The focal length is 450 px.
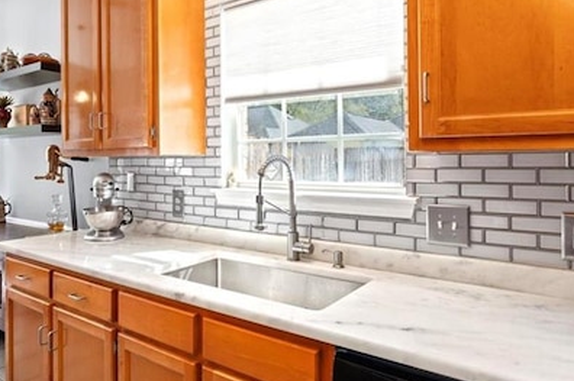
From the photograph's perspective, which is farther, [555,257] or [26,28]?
[26,28]

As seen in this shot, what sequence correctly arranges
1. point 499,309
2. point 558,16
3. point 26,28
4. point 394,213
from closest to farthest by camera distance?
point 558,16 → point 499,309 → point 394,213 → point 26,28

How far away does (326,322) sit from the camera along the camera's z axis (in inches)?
46.9

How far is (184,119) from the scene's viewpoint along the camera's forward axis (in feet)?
7.20

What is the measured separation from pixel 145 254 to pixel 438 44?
143cm

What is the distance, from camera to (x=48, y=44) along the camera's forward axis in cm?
322

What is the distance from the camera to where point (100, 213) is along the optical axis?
2245 millimetres

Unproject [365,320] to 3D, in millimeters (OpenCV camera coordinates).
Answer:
(201, 335, 1210)

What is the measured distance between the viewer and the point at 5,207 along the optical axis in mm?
3542

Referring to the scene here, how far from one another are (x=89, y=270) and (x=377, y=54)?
1.41 meters

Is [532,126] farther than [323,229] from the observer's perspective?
No

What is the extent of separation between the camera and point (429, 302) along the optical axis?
137 cm

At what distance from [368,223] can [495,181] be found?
1.56 ft

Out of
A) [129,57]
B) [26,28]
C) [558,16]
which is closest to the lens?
[558,16]

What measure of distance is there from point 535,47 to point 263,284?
129cm

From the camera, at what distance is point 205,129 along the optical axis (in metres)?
2.30

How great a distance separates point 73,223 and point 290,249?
5.54 ft

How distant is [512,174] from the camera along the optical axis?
1496mm

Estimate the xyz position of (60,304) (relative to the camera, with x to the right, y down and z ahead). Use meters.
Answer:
(-0.97, 0.48, 1.89)

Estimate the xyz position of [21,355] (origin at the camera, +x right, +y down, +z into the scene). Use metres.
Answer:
(-1.29, 0.80, 2.15)

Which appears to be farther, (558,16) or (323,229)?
(323,229)

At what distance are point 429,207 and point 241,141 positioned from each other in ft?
3.36

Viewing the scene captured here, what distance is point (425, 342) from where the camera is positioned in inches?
42.8
